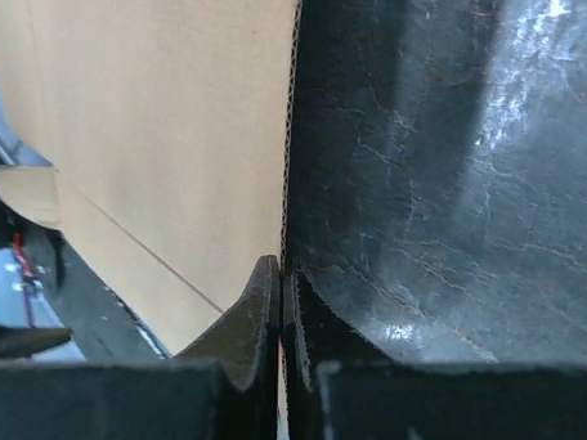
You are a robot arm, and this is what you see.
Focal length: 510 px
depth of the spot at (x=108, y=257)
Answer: Close to 330 mm.
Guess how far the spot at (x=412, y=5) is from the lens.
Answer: Its depth is about 136 mm.
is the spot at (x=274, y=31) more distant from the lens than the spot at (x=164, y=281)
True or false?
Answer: False
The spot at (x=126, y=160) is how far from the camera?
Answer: About 273 mm.
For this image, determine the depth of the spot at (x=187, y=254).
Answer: The spot at (x=187, y=254) sits about 252 mm away.
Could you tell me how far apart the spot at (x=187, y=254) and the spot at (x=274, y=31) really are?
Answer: Looks like 126 mm.
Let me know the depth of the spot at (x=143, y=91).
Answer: Somewhere near 240 mm.
